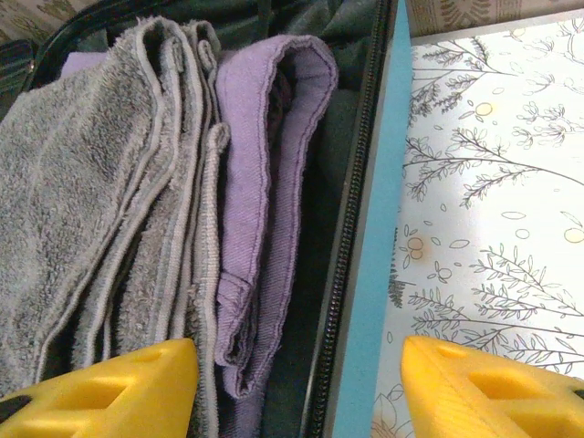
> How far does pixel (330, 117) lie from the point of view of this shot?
I'd say 0.165 metres.
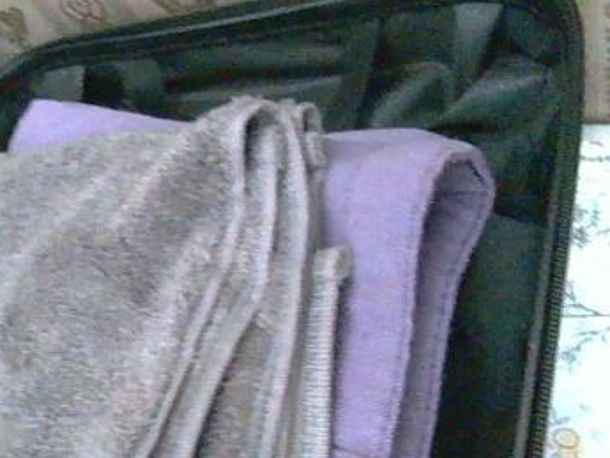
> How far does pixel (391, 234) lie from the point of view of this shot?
I'd say 0.229 metres.
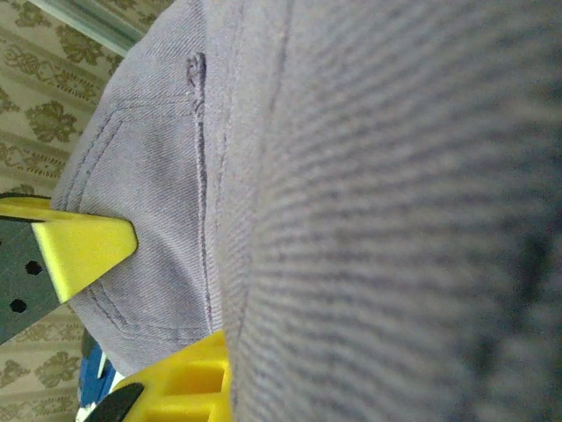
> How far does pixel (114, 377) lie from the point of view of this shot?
I'd say 0.537 metres.
